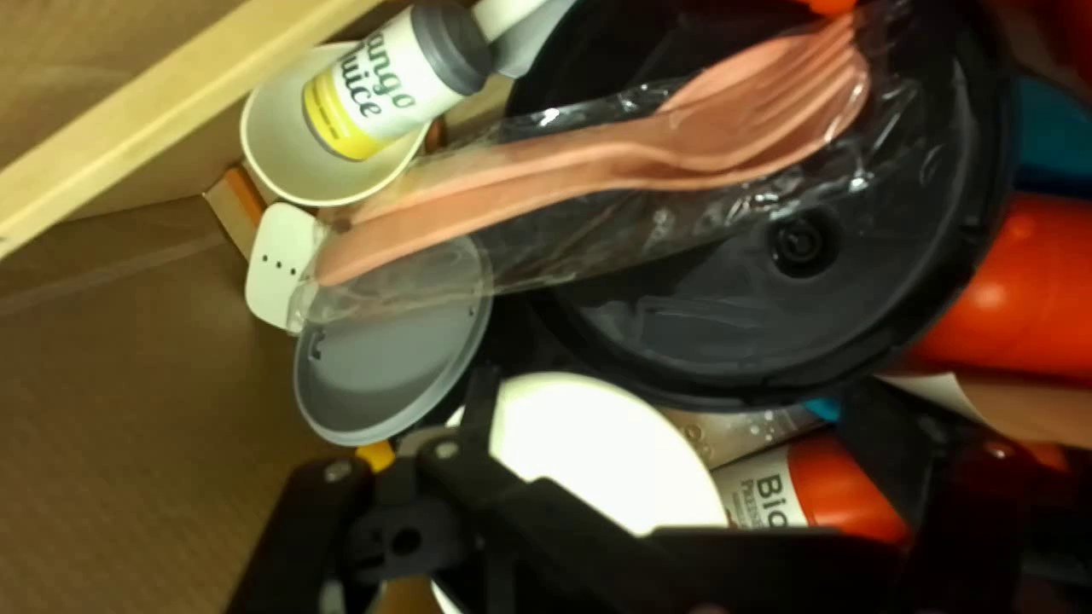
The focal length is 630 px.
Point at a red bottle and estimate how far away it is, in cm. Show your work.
Location: (1013, 327)
Edge pixels: (1002, 369), (1022, 194)
Span in the image = sqrt((1022 - 1002)^2 + (369 - 194)^2) = 176 px
Actual span ≈ 3.9 cm
Distance = focal length * actual span / span in the image = 630 * 3.9 / 176 = 14.0 cm
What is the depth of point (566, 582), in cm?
8.1
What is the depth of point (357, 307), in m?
0.184
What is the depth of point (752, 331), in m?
0.142
